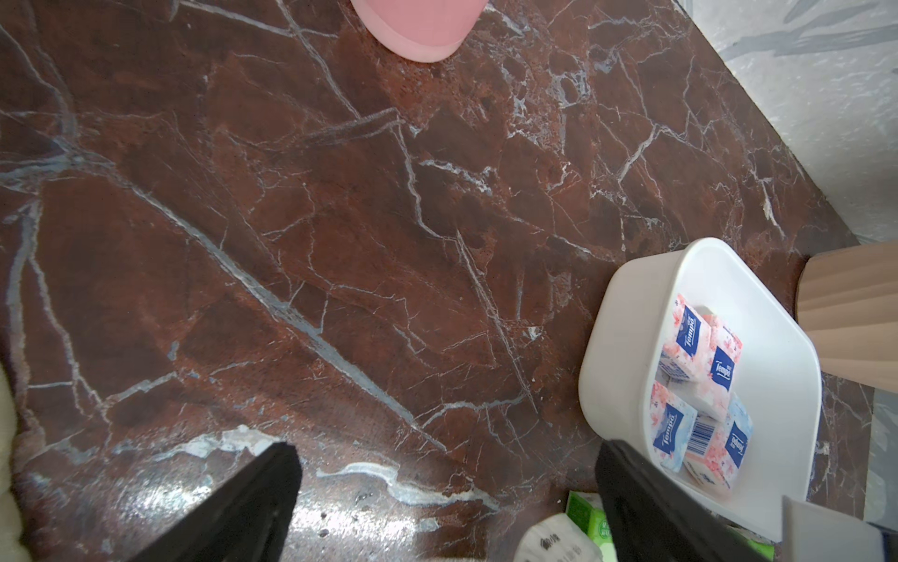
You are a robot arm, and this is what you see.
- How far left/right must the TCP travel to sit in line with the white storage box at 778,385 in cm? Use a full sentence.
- For the fingers to line up with the white storage box at 778,385, the hand should shift 33.0 centimeters to the right.
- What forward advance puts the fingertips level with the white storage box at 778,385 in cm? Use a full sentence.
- Projected onto the approach axis, the distance from the fingertips to the white storage box at 778,385 comes to 17.2 centimeters.
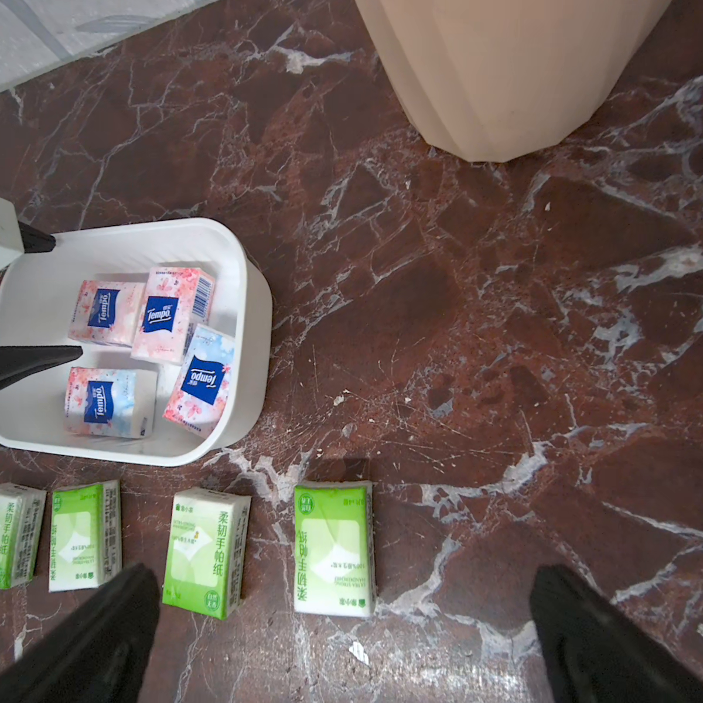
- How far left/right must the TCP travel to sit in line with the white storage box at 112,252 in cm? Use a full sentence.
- For the fingers to line up with the white storage box at 112,252, the hand should shift 20.5 centimeters to the left.
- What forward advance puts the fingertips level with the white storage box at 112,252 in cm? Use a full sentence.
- Projected onto the approach axis, the distance from the fingertips to the white storage box at 112,252 comes to 28.2 centimeters.
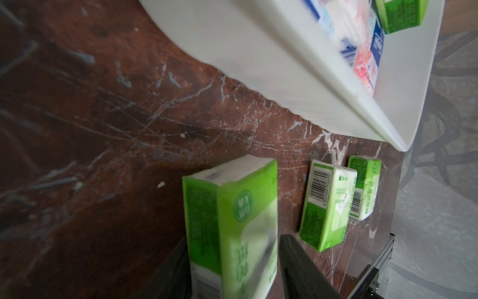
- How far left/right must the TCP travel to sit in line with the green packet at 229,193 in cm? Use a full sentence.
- For the fingers to line up with the green packet at 229,193, the hand should shift 0.3 centimeters to the left.
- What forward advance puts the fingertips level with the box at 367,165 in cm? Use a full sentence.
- Projected onto the approach axis, the distance from the fingertips to the box at 367,165 comes to 11.5 centimeters.
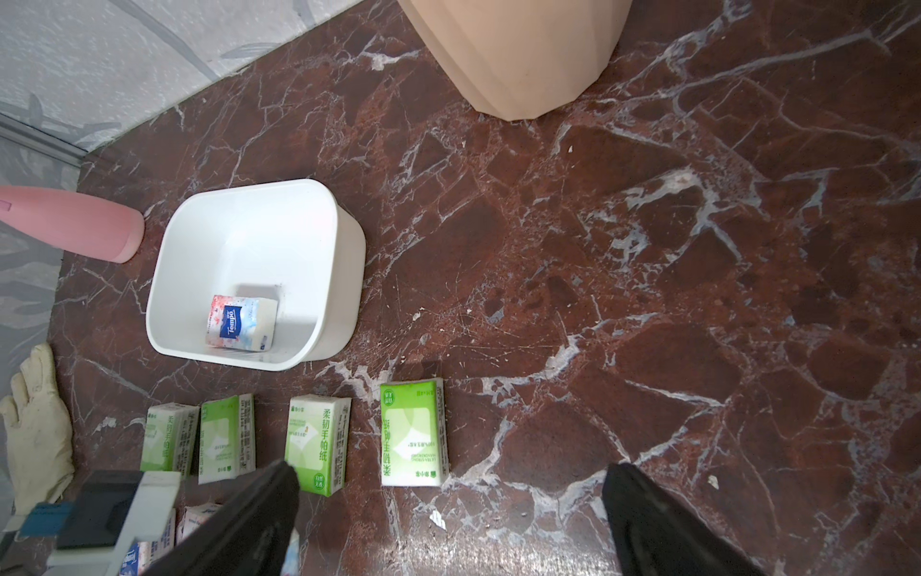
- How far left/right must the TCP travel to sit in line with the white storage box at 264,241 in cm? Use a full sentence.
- For the fingers to line up with the white storage box at 264,241, the hand should shift 23.0 centimeters to the left.
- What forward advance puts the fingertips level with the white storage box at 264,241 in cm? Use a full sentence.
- Projected onto the approach axis, the distance from the fingertips to the white storage box at 264,241 comes to 31.4 centimeters.
